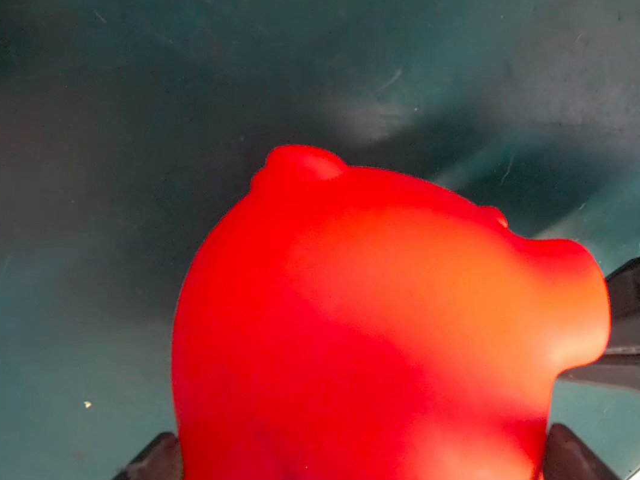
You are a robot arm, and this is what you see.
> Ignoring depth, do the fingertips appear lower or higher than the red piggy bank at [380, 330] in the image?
Lower.
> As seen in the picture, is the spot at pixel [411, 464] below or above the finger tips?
Below.
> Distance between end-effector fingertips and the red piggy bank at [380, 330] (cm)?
2.8 cm.
